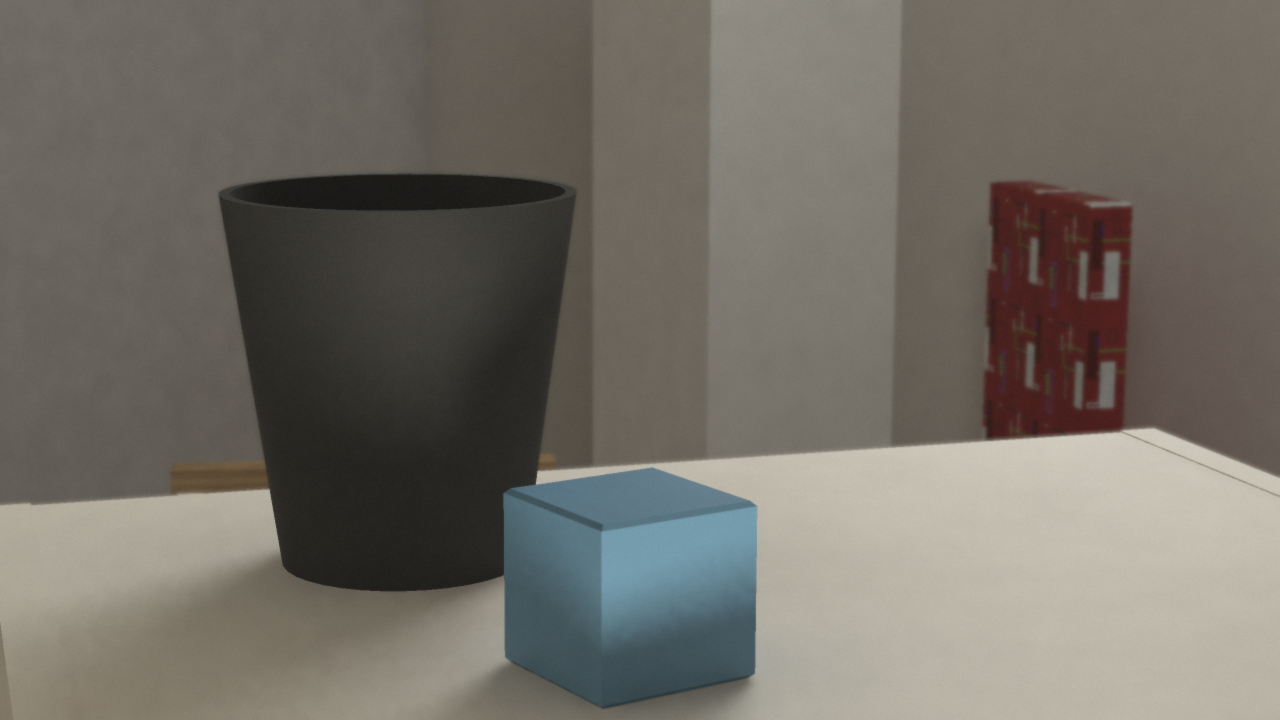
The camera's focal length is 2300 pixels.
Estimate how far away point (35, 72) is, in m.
3.909
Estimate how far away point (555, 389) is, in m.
4.586
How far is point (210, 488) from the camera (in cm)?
249.5
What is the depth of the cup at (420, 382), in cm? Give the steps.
Physical size ~ 7.5 cm
Opposite edges: (251, 382), (549, 382)
Apparent size = 549 - 251 = 298 px
Depth = focal length * physical size / apparent size = 2300 * 7.5 / 298 = 57.9 cm
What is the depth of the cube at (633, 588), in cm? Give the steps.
Physical size ~ 5.7 cm
Opposite edges: (504, 588), (755, 588)
Apparent size = 755 - 504 = 251 px
Depth = focal length * physical size / apparent size = 2300 * 5.7 / 251 = 52.2 cm
